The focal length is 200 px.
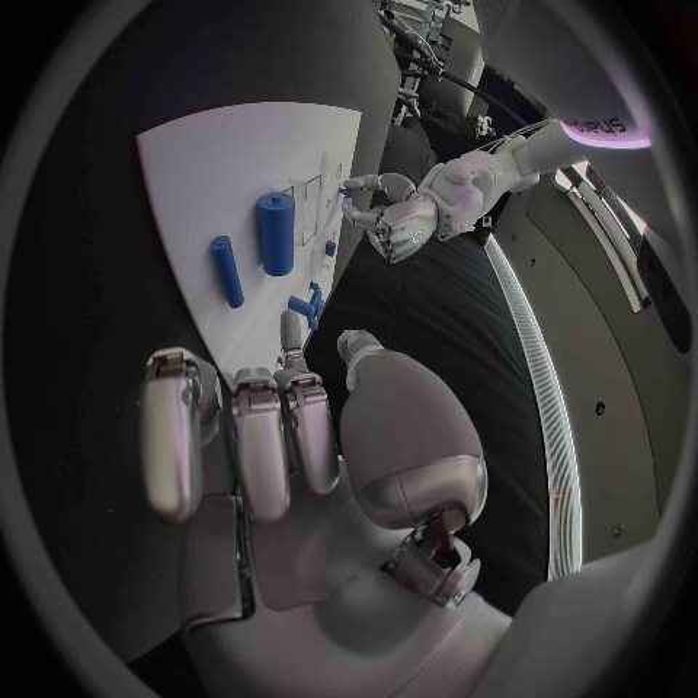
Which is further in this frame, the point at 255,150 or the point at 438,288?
the point at 438,288

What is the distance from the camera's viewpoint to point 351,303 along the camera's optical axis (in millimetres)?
1232

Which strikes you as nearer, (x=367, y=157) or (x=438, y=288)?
(x=367, y=157)

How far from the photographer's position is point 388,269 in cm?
148.8

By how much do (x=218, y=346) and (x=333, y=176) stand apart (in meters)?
0.266

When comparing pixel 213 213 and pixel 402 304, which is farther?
pixel 402 304

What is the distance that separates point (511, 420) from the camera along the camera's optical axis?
1.045m

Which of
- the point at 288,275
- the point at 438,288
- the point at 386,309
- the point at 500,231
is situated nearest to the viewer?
the point at 288,275

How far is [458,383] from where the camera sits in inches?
43.50

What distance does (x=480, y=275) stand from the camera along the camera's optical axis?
6.274 feet

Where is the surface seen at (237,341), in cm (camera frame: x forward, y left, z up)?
(18.1, 10.7, 0.6)

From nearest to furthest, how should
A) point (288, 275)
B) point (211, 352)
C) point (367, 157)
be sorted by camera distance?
point (211, 352) < point (288, 275) < point (367, 157)

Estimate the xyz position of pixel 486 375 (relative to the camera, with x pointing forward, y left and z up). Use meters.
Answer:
(1.184, -1.022, -0.159)

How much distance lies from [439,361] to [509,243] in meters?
2.277

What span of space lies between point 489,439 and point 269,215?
4.474ft

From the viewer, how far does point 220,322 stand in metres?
0.147

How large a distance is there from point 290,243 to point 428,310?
1.377 m

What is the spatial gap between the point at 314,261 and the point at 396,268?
1341 millimetres

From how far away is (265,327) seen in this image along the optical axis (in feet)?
0.766

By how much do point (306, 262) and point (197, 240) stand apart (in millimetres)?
220

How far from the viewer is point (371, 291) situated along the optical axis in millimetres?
1322

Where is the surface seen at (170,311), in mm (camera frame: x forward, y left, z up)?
(99, 115, 19)

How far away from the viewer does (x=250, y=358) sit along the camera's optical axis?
21.6 cm
